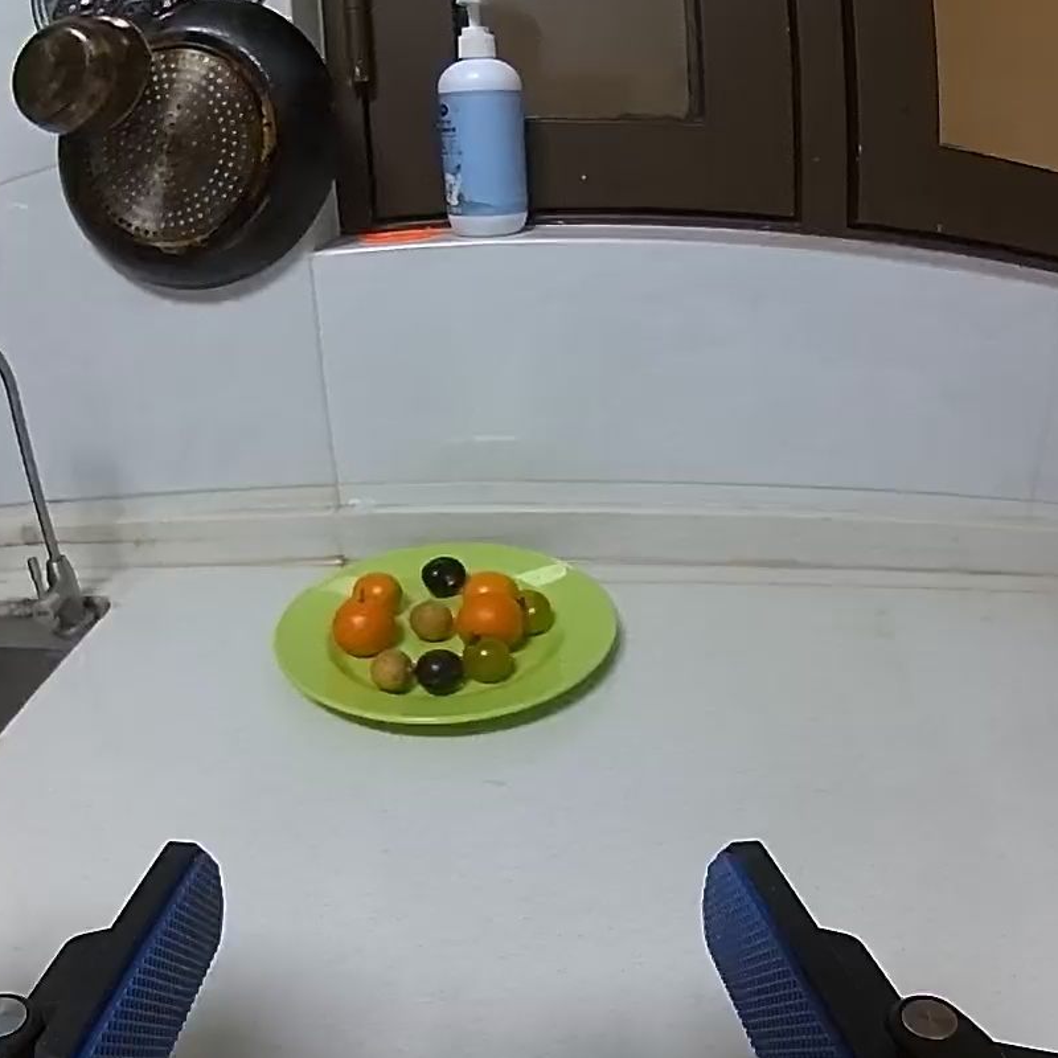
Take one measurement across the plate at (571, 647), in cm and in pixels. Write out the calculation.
Actual size: about 21.5 cm
Edges: (276, 657), (613, 613)
Size in the image = sqrt((613 - 276)^2 + (657 - 613)^2) = 340 px
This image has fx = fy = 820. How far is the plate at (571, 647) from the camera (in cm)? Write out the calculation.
Distance = focal length * actual size / size in the image = 820 * 21.5 / 340 = 51.9 cm
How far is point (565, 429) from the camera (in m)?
0.587
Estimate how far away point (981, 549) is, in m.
0.568
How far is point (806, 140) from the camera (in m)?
0.503
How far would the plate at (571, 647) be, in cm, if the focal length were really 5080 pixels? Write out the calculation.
Distance = focal length * actual size / size in the image = 5080 * 21.5 / 340 = 321.2 cm
